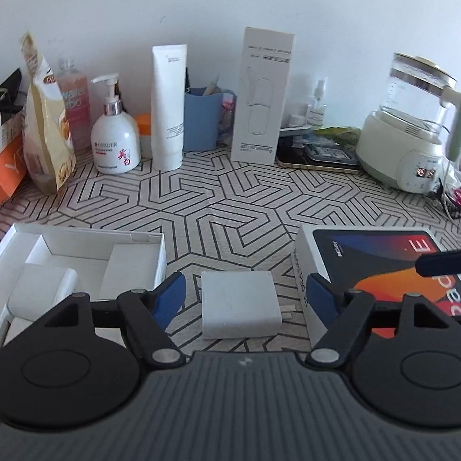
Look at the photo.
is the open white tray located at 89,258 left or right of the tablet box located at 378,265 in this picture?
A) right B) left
B
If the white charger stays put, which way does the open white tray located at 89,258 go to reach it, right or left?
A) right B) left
A
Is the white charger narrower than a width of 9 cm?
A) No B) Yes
B
